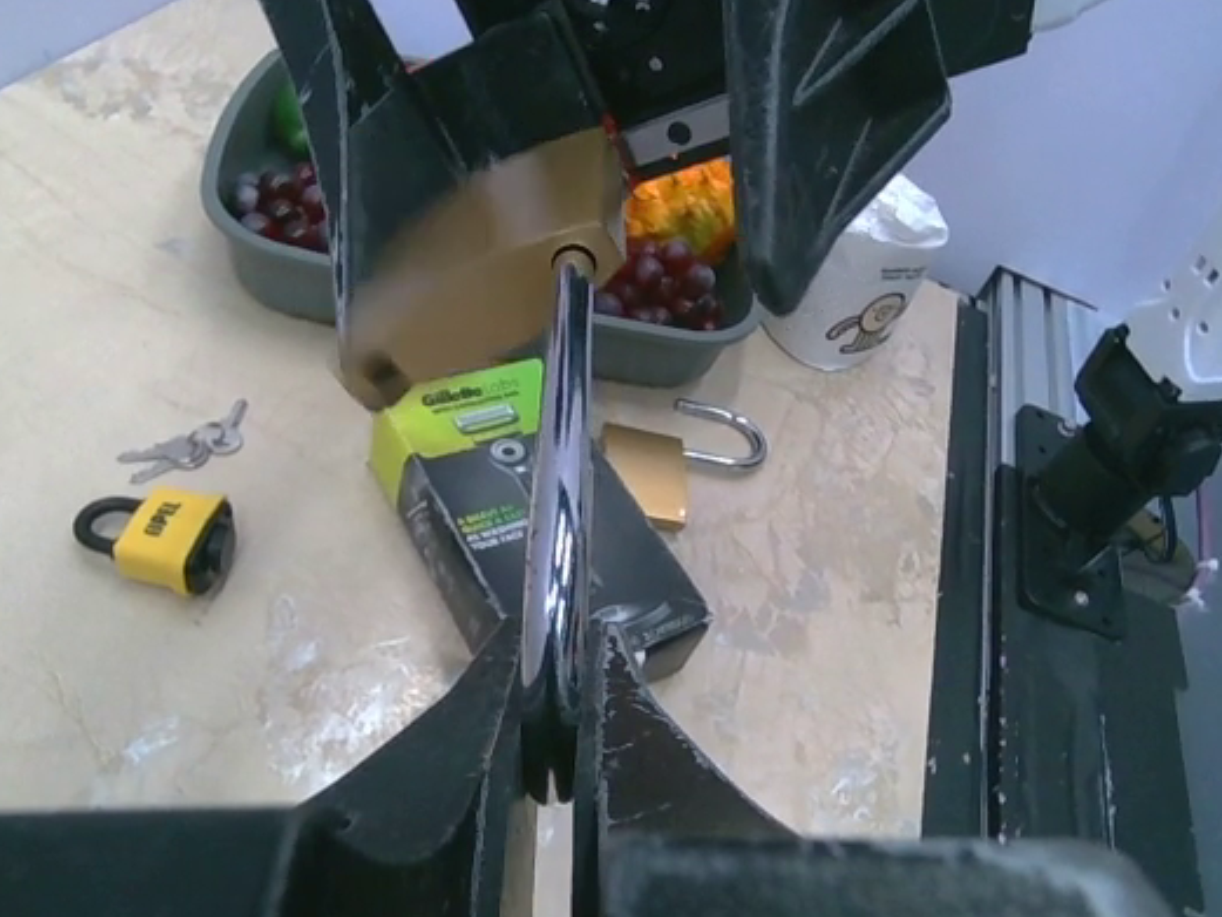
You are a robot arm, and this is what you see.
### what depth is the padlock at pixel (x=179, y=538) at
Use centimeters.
41.0 centimeters

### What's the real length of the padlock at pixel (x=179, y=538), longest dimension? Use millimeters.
73 millimeters

